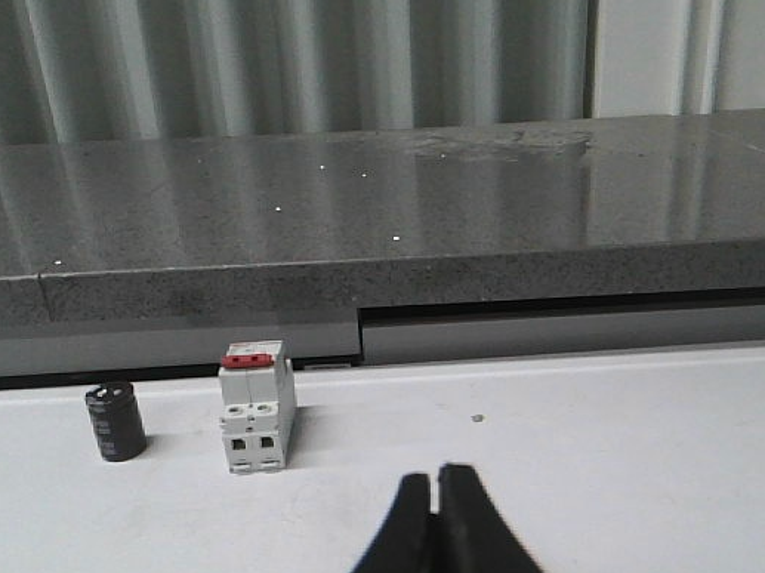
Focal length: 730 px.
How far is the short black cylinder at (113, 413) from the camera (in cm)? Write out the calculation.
Physical span ≈ 5.1 cm
Edges: (106, 384), (126, 459)
Apparent span = √((126 − 106)² + (459 − 384)²) = 78 px
Depth = focal length × physical span ÷ apparent span = 730 × 5.1 ÷ 78 = 47.7 cm
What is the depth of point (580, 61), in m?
1.039
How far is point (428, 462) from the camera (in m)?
0.473
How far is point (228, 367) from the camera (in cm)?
45.9
